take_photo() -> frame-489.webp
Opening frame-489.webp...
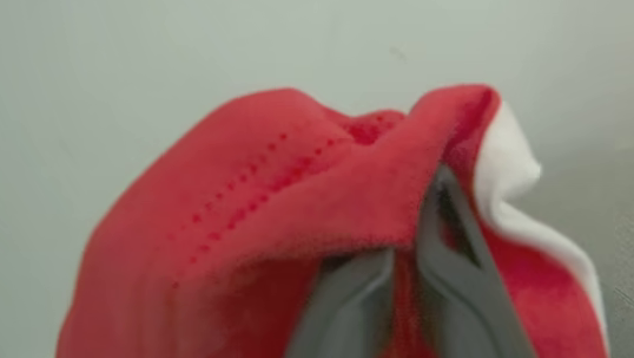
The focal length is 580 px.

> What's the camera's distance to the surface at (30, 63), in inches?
24.1
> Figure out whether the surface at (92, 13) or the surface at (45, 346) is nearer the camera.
surface at (92, 13)
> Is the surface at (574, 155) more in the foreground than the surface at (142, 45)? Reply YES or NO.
NO.
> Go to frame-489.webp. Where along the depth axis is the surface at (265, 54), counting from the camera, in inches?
28.1
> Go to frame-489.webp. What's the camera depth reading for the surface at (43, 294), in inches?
29.0
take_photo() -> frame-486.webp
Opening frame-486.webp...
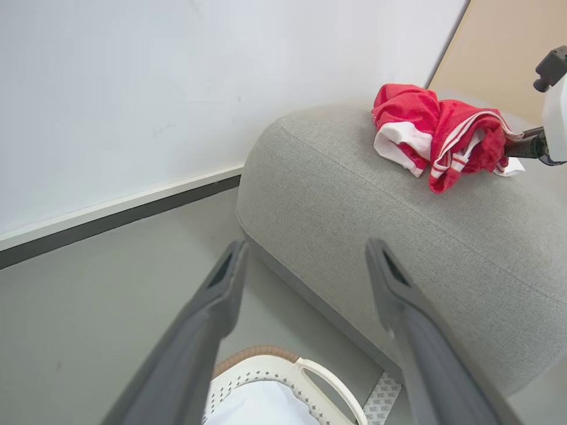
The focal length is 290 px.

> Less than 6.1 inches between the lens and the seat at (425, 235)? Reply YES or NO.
NO.
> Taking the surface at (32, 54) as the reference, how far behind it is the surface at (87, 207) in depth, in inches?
7.2
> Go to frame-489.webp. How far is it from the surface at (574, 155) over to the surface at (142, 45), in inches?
32.0
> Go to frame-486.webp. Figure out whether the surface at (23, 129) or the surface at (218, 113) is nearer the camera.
surface at (23, 129)
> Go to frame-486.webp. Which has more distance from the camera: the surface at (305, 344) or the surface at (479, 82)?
surface at (479, 82)
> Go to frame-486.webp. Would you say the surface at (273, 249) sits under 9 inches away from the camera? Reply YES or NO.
NO.
